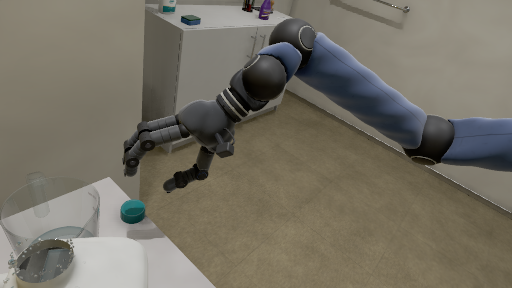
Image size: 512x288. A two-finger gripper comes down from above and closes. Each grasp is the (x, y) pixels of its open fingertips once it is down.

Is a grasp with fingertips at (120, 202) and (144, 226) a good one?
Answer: Yes

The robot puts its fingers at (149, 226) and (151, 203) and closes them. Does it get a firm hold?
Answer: No

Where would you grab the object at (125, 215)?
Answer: [[113, 214], [150, 212]]

